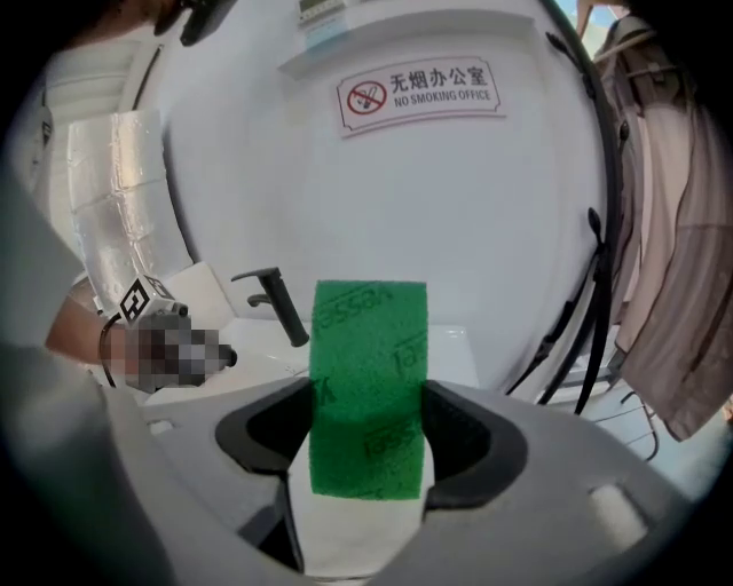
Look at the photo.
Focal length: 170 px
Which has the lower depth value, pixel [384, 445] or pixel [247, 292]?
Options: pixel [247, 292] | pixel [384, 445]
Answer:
pixel [384, 445]
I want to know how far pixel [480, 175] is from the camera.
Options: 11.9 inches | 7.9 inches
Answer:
7.9 inches
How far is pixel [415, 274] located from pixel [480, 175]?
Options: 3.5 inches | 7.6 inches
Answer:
7.6 inches
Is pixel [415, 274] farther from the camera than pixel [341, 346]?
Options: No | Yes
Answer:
Yes
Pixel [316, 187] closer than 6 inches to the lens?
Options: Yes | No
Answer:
No
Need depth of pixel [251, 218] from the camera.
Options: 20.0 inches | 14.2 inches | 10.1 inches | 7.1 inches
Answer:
14.2 inches
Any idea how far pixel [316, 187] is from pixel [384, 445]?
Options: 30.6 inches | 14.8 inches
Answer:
14.8 inches
